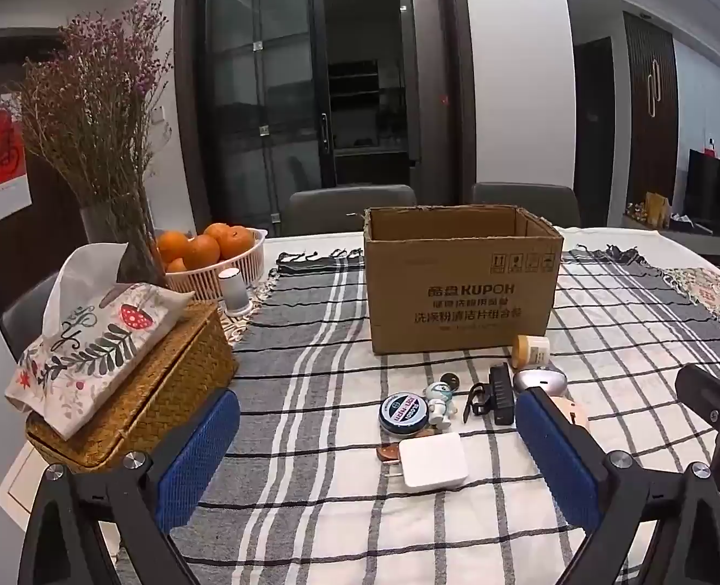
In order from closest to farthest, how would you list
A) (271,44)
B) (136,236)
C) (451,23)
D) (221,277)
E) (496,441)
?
1. (496,441)
2. (136,236)
3. (221,277)
4. (451,23)
5. (271,44)

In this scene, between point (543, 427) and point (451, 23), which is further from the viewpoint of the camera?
point (451, 23)

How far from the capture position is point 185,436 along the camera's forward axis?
0.078 meters

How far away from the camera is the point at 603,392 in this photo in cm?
29.9

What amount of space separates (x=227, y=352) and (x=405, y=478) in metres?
0.262

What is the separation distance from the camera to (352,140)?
1949 millimetres

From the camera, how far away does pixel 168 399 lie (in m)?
0.262

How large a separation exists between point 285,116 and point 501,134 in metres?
1.115

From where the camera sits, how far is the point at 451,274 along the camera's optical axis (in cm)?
35.7

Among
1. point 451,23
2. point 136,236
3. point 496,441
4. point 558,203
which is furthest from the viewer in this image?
point 451,23

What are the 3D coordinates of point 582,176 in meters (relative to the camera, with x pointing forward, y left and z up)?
(2.773, -2.303, 1.219)

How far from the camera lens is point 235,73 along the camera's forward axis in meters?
1.446

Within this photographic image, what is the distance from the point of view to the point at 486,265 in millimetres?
348

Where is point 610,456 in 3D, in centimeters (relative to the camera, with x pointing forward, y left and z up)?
(5.8, -6.1, -4.1)

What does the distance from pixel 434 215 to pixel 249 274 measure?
14.24 inches

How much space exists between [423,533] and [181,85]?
203.3 centimetres

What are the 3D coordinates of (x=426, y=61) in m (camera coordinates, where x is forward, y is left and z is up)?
(1.488, -0.347, 1.266)

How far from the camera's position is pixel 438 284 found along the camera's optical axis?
36.3cm

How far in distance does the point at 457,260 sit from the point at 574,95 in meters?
1.711

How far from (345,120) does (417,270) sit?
186.8 cm

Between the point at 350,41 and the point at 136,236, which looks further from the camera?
the point at 350,41

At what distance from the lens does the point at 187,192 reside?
166.3 centimetres

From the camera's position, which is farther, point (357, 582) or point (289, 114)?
point (289, 114)
